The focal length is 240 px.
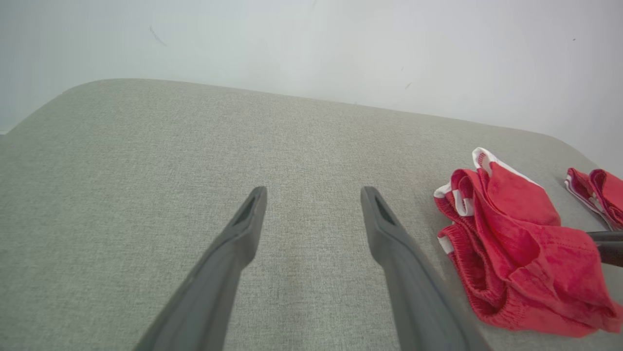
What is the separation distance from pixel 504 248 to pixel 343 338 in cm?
14.5

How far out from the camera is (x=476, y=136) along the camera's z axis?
16.39 inches

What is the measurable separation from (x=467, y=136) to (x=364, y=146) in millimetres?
226

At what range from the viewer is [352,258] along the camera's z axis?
0.199 m

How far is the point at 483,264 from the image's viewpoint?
193 mm

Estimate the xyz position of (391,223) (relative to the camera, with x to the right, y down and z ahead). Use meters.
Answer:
(0.029, 0.020, 0.085)

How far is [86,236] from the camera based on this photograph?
177mm

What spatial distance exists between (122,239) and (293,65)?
18.22 inches

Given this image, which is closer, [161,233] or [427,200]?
[161,233]

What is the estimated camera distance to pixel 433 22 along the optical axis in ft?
1.609

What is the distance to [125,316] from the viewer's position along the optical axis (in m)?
0.149

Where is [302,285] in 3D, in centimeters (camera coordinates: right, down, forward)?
(-0.5, 8.9, 17.9)

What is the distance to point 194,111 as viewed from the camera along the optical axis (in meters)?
0.315

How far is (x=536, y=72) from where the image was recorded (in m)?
0.578

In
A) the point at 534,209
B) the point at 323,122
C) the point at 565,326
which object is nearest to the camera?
the point at 565,326

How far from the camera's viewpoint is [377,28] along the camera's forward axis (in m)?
0.490

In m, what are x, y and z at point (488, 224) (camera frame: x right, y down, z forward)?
(0.152, 0.048, 0.197)

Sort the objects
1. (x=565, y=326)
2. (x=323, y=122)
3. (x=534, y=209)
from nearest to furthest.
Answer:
(x=565, y=326), (x=534, y=209), (x=323, y=122)

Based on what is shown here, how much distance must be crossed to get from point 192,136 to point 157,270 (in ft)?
0.509

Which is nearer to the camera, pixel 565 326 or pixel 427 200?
pixel 565 326

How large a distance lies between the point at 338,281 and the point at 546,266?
15.1cm

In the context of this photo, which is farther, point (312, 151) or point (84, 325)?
point (312, 151)

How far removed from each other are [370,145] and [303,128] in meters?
0.092
